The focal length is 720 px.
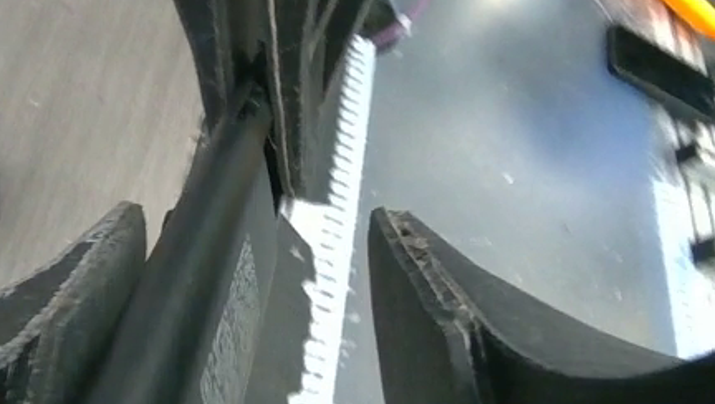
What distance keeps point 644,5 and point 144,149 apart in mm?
698

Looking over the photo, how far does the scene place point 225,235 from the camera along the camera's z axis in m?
0.123

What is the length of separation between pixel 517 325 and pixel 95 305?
5.3 centimetres

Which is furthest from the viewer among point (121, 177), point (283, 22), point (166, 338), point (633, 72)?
point (633, 72)

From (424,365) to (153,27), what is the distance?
1.502 feet

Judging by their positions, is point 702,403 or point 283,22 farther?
point 283,22

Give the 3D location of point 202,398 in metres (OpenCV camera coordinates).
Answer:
(-0.023, 0.028, 0.105)

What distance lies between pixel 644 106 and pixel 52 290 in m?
0.812

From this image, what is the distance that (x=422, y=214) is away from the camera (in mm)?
574

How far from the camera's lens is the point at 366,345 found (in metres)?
0.500

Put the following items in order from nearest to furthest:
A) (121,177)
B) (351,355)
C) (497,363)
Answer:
(497,363) < (121,177) < (351,355)

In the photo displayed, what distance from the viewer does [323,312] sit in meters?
0.489

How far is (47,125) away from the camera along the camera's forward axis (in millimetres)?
430

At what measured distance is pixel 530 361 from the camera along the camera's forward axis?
0.227 ft

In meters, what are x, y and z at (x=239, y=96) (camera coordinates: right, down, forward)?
(-0.030, -0.027, 0.177)

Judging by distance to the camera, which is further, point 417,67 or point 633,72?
point 633,72

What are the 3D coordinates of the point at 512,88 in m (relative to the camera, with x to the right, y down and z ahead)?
(0.146, -0.110, 0.698)

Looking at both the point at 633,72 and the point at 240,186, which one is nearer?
the point at 240,186

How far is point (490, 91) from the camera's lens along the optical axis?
26.70 inches

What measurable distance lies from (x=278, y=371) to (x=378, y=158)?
193mm

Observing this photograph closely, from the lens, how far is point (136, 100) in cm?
47.1

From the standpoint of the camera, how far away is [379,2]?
2.082ft

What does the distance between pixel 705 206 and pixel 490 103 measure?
293 millimetres
